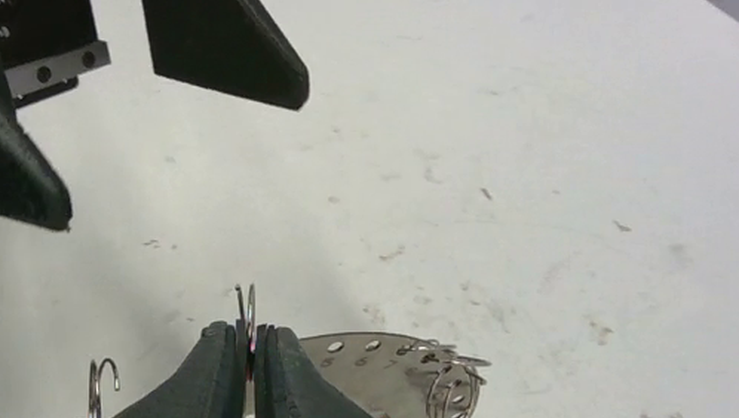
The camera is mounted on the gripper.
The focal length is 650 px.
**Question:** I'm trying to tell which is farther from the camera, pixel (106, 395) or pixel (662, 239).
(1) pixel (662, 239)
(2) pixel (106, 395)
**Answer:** (1)

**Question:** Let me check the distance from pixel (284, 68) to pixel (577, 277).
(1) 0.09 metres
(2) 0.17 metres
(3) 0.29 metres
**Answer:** (3)

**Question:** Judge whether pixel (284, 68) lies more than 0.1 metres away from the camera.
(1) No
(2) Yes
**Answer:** (2)

